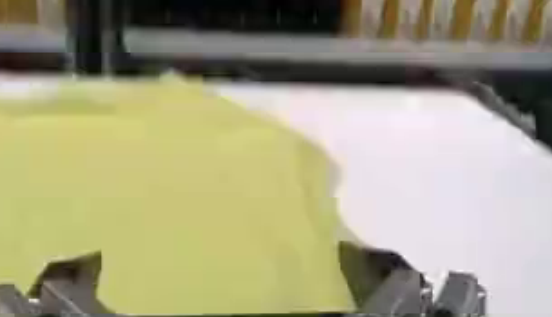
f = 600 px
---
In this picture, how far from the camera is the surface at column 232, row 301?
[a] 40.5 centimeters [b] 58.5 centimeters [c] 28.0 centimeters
c
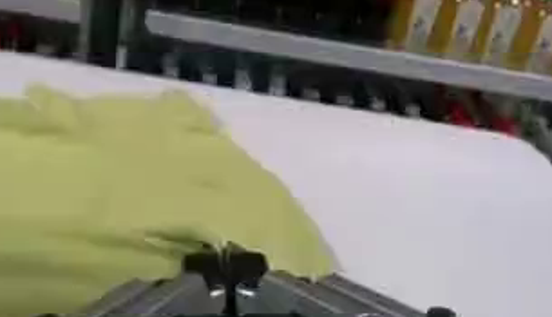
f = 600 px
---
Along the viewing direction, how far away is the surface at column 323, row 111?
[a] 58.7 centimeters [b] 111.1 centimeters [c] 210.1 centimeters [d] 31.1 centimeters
a
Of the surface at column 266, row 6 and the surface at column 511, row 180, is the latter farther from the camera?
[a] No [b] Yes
a
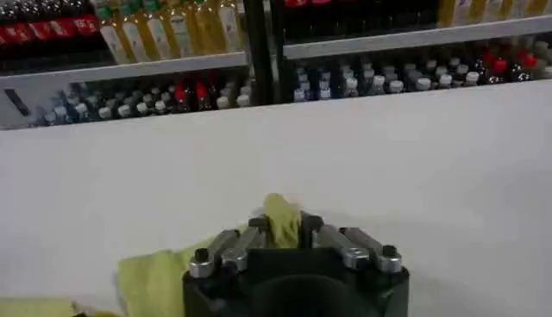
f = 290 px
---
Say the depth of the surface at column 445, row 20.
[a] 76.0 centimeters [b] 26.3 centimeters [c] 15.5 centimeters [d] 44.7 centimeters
a
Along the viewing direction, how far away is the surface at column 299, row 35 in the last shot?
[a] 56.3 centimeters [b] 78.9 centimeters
b
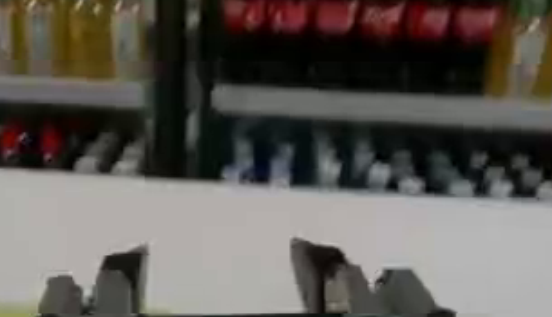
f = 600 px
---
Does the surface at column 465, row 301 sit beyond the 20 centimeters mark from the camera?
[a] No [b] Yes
b
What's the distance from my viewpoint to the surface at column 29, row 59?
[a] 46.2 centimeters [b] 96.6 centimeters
b
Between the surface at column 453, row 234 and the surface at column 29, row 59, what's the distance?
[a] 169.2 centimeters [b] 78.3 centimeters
b
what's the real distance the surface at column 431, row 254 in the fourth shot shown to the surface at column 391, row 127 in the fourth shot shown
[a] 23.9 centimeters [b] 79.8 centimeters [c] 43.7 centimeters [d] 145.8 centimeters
b
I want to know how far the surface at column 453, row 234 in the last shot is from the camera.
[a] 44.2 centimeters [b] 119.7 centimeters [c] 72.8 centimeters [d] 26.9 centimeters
a
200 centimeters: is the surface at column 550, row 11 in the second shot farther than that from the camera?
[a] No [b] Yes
a
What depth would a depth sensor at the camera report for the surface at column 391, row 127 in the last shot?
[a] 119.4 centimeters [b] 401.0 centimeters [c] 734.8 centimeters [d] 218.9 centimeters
a
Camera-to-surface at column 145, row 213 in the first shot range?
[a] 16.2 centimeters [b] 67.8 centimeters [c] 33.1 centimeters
c
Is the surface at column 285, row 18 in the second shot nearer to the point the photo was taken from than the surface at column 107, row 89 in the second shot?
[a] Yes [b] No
b
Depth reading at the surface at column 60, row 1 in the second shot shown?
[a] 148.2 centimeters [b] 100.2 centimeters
b
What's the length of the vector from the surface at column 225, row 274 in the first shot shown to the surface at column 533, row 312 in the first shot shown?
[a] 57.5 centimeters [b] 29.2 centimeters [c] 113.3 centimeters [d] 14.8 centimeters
d
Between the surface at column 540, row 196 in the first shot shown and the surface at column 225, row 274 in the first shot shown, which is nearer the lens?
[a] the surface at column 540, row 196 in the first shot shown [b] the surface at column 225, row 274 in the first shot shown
b
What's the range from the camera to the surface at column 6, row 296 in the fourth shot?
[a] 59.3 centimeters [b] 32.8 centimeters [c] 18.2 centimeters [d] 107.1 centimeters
b
